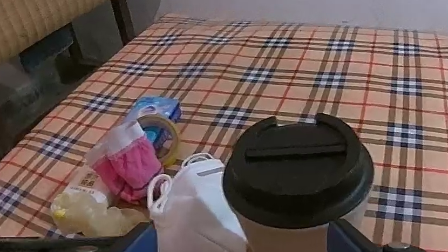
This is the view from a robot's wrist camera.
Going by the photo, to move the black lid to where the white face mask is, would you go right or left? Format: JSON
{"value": "left"}

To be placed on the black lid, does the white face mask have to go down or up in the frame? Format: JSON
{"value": "up"}

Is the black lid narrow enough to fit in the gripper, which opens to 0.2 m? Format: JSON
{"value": true}

